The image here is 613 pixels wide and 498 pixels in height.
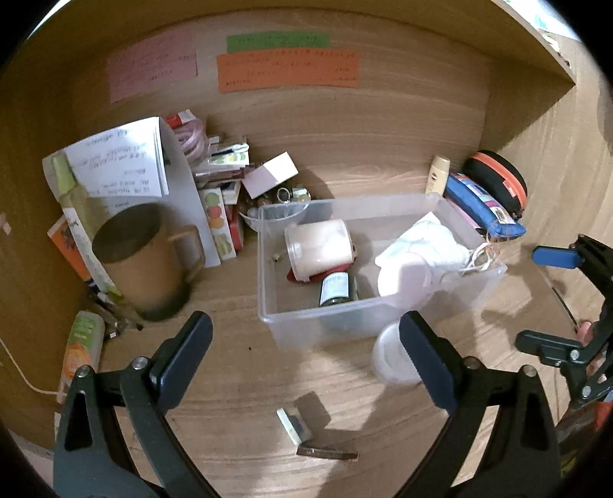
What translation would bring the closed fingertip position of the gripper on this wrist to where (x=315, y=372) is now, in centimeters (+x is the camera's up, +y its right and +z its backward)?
(-8.3, 0.9, -7.0)

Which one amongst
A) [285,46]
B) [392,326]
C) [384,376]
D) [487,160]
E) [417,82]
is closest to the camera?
[384,376]

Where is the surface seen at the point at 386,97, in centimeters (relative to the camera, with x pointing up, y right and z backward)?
(24.6, 13.2, -31.4)

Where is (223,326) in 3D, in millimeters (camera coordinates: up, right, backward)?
(-87, -91, -239)

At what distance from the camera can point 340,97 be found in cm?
30.5

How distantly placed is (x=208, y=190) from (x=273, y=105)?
0.531 ft

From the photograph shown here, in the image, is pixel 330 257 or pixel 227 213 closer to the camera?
pixel 330 257

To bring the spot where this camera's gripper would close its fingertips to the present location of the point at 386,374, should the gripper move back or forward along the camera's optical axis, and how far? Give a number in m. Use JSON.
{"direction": "forward", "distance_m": 0.041}

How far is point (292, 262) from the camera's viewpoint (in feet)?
0.788

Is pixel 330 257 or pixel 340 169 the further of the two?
pixel 340 169

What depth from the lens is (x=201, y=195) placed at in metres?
0.252

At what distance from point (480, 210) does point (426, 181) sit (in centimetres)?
14.7

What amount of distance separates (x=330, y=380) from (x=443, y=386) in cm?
15.5

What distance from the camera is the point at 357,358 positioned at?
210 millimetres

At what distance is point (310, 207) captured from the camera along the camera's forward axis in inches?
11.44

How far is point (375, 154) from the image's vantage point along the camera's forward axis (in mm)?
380

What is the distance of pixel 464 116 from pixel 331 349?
1.613 ft

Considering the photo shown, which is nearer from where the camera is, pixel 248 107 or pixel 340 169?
pixel 248 107

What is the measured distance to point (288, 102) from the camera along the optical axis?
0.298m

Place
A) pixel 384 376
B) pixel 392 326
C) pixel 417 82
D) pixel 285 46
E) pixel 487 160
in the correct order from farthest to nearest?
pixel 487 160 → pixel 417 82 → pixel 285 46 → pixel 392 326 → pixel 384 376

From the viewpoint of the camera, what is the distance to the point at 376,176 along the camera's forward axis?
40.8 cm

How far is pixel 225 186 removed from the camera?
0.879 feet

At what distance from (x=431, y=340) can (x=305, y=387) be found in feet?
0.493

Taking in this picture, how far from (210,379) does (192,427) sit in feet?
0.182

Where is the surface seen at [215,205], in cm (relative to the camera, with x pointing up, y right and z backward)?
(5.1, -10.8, -26.3)

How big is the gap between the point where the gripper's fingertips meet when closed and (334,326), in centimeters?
7.3

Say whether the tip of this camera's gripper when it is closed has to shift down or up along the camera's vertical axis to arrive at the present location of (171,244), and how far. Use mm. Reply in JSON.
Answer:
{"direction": "up", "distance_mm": 38}
